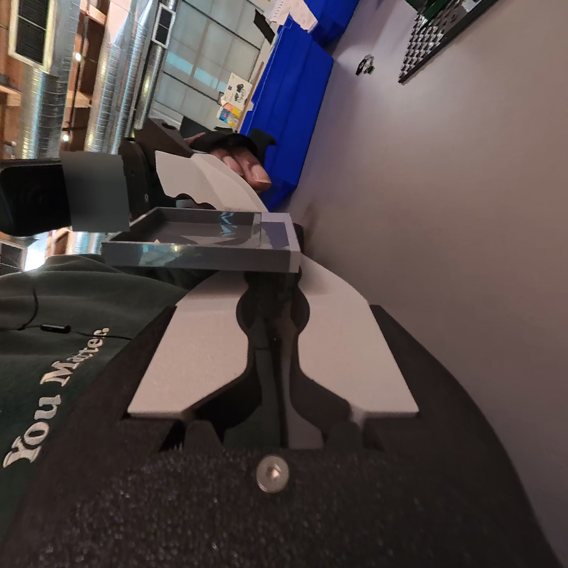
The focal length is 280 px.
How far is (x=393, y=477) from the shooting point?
0.051 meters

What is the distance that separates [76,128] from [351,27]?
5.625m

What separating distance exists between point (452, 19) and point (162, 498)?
0.317 meters

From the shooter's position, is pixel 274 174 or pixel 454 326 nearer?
pixel 454 326

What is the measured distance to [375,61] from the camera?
0.332m

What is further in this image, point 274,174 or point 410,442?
point 274,174

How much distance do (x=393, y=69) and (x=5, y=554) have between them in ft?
1.274

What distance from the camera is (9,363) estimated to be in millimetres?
220

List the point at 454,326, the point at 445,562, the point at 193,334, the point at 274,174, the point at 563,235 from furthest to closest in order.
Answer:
the point at 274,174, the point at 454,326, the point at 563,235, the point at 193,334, the point at 445,562

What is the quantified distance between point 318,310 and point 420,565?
0.061m

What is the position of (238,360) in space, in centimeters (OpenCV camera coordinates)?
(-1.3, 2.0, 7.5)

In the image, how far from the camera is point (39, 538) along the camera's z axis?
4.5cm

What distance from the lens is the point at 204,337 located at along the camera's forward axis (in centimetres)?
8.2

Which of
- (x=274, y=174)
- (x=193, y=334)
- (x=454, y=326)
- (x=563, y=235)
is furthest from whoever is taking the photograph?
(x=274, y=174)

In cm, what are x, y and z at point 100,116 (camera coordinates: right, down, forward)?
(-301.1, -272.2, 435.1)

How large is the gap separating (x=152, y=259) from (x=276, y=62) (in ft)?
1.598

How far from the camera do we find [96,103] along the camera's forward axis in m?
4.250

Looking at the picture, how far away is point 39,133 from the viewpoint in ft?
9.461

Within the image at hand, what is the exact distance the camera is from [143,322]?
0.302 m

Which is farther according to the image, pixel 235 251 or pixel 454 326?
pixel 454 326

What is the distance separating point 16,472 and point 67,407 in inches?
1.67

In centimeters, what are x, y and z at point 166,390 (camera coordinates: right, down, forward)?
(-2.9, 2.5, 6.7)

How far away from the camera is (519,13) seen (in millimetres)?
166
